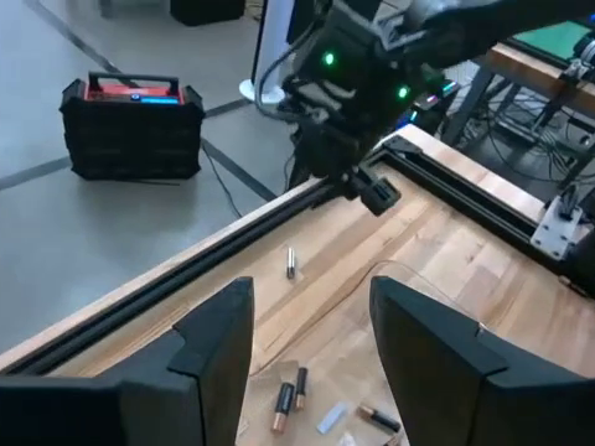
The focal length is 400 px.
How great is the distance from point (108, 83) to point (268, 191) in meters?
0.86

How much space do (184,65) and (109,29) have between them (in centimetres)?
71.9

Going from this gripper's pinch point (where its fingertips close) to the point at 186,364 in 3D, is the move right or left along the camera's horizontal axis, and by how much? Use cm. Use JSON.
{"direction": "left", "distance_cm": 2.2}

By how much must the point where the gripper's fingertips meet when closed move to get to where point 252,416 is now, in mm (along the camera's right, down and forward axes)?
(-51, 171, 282)

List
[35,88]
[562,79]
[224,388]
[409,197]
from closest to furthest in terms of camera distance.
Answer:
1. [224,388]
2. [409,197]
3. [562,79]
4. [35,88]

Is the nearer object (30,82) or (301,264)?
(301,264)

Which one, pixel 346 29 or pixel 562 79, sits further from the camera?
pixel 562 79

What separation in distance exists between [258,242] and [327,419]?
0.800ft

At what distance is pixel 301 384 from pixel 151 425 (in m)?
0.40

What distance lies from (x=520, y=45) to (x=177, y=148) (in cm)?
145.8

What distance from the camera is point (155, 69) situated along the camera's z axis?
8.728 ft

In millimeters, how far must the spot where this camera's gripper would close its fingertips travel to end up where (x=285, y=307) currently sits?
390

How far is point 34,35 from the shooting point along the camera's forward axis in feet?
8.66

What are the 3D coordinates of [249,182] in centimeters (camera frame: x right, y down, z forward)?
(-24.4, -20.4, 203.4)

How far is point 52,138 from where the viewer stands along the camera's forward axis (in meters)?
1.95

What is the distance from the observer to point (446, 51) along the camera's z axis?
36.5 centimetres

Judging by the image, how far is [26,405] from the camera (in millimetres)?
34

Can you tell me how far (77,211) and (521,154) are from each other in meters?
2.57

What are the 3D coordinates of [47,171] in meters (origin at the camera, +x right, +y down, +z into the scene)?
(-1.143, -0.235, 1.781)

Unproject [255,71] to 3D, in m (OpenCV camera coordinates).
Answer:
(-0.275, -0.995, 2.629)

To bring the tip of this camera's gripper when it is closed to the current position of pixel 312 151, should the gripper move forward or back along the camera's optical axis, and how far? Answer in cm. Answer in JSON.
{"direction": "forward", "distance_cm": 32.2}

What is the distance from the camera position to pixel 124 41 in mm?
2855

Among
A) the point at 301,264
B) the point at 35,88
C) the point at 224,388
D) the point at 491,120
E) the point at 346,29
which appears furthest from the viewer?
the point at 491,120

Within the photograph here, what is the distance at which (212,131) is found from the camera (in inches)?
89.82

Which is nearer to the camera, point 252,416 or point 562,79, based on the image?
point 252,416

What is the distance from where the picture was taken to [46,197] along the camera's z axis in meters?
1.67

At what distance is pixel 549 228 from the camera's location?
69.6cm
